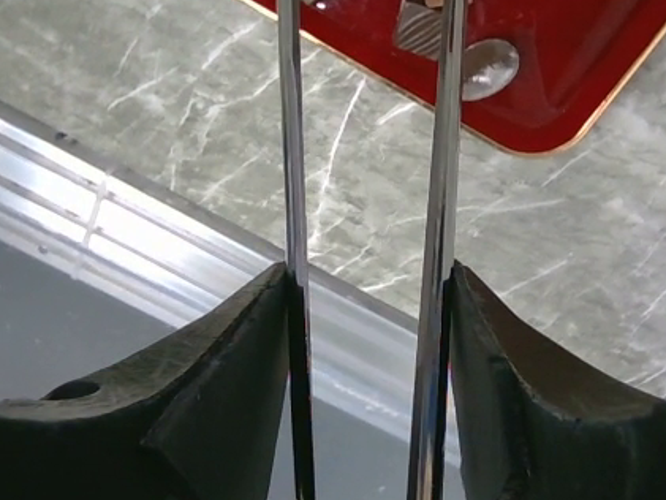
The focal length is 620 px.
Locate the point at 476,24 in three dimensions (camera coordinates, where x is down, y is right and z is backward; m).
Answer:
(-0.107, 0.068, -0.283)

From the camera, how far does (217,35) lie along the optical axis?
31.9cm

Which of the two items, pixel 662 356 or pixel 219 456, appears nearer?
pixel 219 456

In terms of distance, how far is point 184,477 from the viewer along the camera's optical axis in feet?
0.25

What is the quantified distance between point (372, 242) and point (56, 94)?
199 mm

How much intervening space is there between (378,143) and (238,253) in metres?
0.12

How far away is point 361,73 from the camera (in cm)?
31.3

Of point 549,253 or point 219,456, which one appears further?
point 549,253

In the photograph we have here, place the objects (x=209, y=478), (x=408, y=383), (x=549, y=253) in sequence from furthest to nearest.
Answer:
1. (x=408, y=383)
2. (x=549, y=253)
3. (x=209, y=478)

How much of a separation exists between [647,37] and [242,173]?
223 mm

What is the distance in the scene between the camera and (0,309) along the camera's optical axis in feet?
1.52

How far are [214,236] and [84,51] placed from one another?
127 mm

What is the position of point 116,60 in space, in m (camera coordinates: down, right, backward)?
(-0.103, -0.117, -0.341)

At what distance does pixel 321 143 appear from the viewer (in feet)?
1.12

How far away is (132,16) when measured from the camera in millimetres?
324

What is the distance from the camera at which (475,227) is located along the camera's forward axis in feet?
1.14

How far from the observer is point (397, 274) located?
1.238ft

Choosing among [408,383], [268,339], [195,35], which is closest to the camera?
[268,339]

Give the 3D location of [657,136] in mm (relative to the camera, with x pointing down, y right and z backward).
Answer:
(-56, 163, -295)

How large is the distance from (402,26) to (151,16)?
135 mm

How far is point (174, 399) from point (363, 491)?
17.82 inches

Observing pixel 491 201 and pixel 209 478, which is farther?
pixel 491 201

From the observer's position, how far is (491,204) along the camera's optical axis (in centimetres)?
33.7
